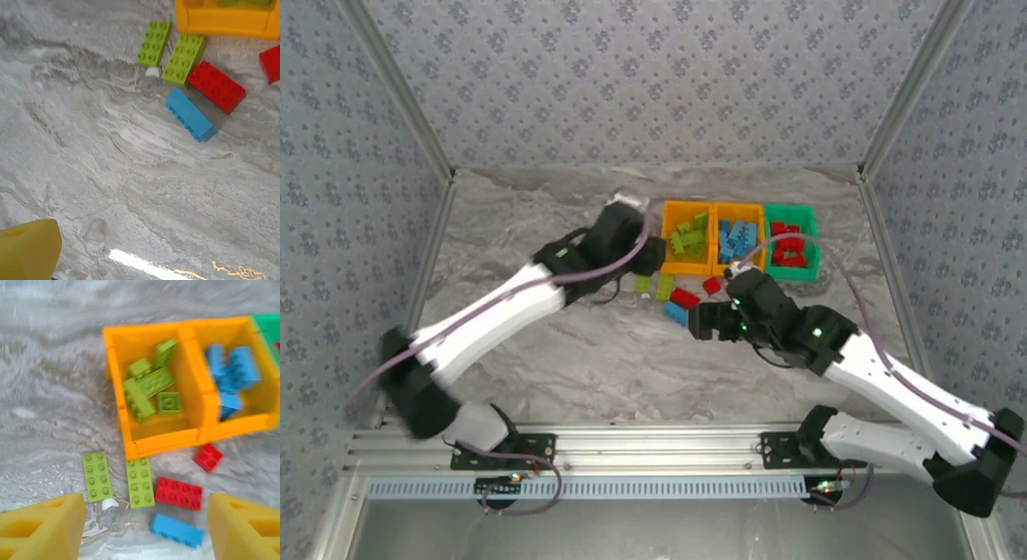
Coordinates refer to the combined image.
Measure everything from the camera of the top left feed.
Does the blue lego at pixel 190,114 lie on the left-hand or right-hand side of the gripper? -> right
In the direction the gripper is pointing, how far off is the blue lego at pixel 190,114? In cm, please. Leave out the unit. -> 19
